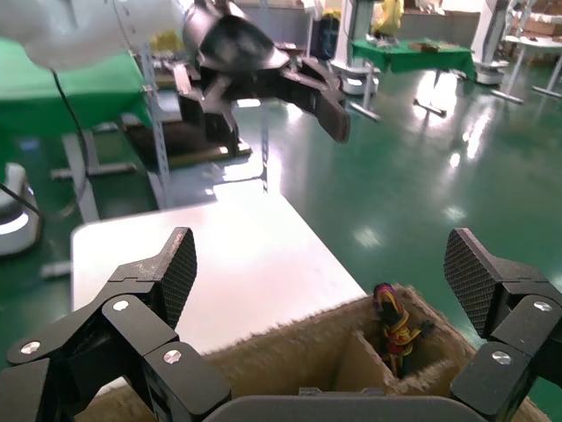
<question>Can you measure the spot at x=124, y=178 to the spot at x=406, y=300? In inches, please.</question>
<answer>I'd say 87.9 in.</answer>
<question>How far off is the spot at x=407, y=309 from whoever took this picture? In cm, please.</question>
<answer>The camera is 44.5 cm from the spot at x=407, y=309.</answer>
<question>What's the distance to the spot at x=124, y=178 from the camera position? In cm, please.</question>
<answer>The camera is 236.5 cm from the spot at x=124, y=178.</answer>
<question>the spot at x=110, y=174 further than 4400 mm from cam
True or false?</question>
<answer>false</answer>
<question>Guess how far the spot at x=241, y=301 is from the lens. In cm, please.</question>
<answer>Close to 77.7 cm.</answer>
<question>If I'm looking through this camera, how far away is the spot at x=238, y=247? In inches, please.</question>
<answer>36.0 in.</answer>
